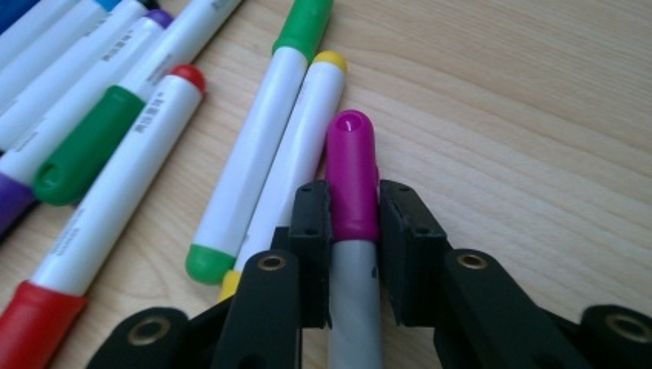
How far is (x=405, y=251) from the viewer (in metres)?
0.069

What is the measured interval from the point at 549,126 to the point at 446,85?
0.042m

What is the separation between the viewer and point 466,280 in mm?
61

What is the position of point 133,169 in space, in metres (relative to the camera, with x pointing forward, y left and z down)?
(0.115, 0.066, -0.005)

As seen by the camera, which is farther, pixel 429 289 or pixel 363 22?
pixel 363 22

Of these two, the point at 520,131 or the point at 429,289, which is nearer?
the point at 429,289

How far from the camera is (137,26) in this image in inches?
5.43

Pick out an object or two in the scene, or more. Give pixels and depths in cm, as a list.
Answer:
- magenta cap [352, 174]: 9.3 cm
- green marker [257, 145]: 11.9 cm
- yellow marker [296, 157]: 11.7 cm
- red marker [116, 200]: 11.2 cm

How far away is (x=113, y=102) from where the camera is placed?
12.1 cm

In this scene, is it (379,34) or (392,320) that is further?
(379,34)

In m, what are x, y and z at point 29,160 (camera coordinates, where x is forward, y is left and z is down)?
(0.115, 0.102, -0.008)

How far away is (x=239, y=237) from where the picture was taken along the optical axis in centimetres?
10.8

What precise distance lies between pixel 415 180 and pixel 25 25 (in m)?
0.176

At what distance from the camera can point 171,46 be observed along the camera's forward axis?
134mm

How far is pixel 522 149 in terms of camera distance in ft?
0.410

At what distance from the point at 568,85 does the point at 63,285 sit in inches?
7.70

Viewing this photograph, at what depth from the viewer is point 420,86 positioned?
13.9 centimetres

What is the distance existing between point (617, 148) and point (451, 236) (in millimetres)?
74
